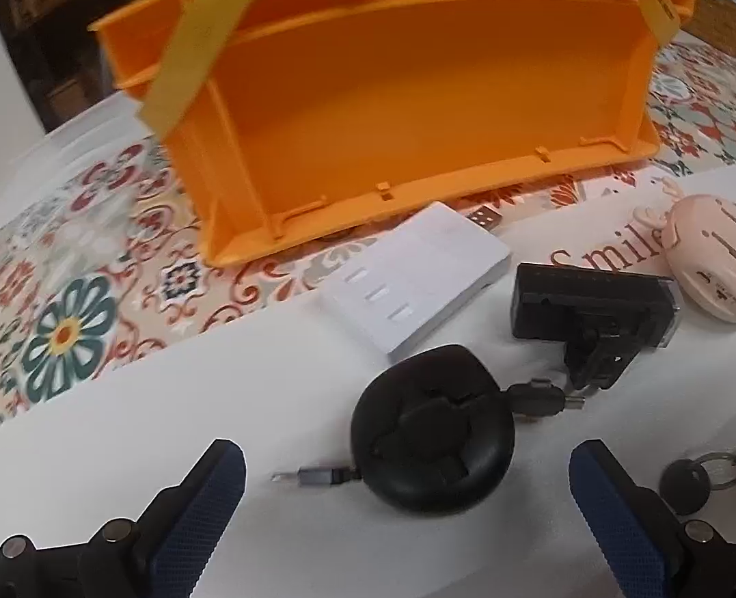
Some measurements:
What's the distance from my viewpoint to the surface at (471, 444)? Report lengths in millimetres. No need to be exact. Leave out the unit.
122
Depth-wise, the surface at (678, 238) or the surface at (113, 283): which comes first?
surface at (678, 238)
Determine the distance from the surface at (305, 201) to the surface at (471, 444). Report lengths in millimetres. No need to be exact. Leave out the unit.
143
